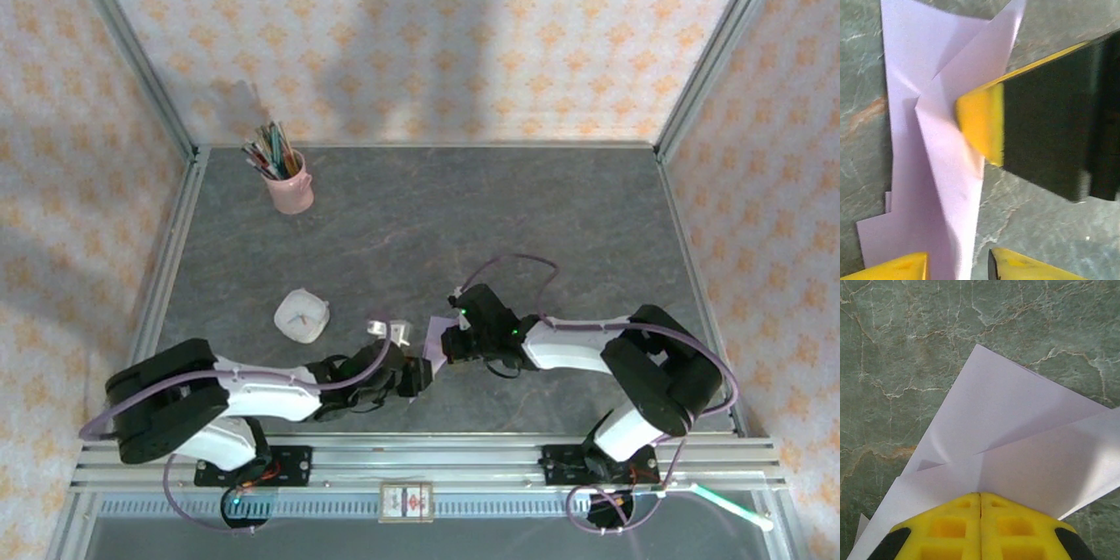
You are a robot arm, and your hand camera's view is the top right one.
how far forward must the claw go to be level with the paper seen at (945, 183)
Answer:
~4.1 centimetres.
